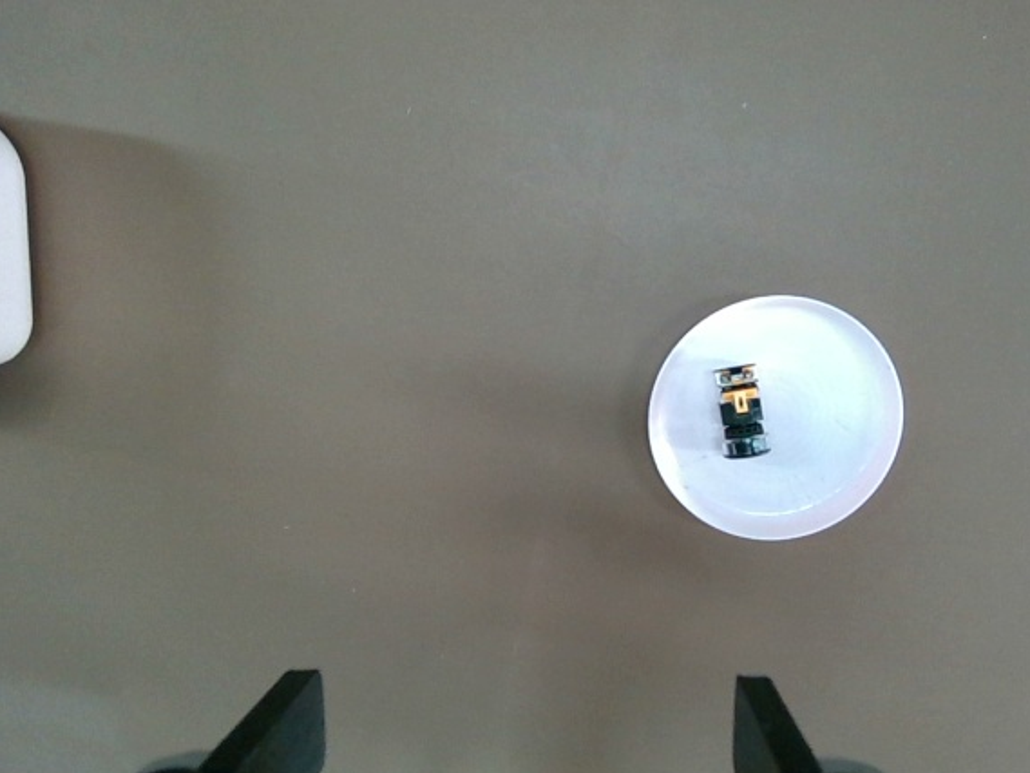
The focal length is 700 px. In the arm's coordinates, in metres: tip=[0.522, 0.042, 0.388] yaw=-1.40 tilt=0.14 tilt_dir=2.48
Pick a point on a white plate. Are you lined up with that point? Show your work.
White plate: pixel (828, 381)
Going straight down, the gripper lands at: (616, 407)
Error right in the image ≈ 0.158 m
Error up in the image ≈ 0.022 m
Image right, in the arm's axes = (cos(yaw), sin(yaw)) = (cos(-1.40), sin(-1.40)) = (0.170, -0.985)
Image up, in the arm's axes = (-sin(yaw), cos(yaw)) = (0.985, 0.170)
Move = error right * image right + error up * image up = 0.158 * (0.170, -0.985) + 0.022 * (0.985, 0.170) = (0.049, -0.152) m
Target = tip + move = (0.522, 0.042) + (0.049, -0.152) = (0.571, -0.110) m
Distance to move = sqrt(0.049^2 + (-0.152)^2) = 0.160 m
Lined up (within 0.02 m)? 0.160 >= 0.02, so no
